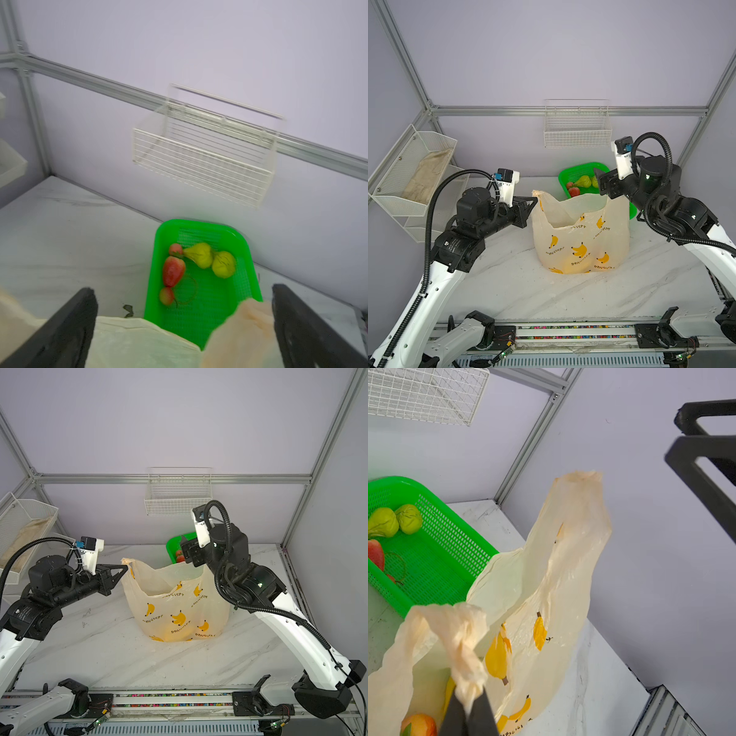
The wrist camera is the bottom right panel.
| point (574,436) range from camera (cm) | 82.3 |
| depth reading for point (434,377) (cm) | 45.3 |
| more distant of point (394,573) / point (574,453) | point (574,453) |
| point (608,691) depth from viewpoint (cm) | 70.0 |
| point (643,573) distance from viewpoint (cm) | 80.7 |
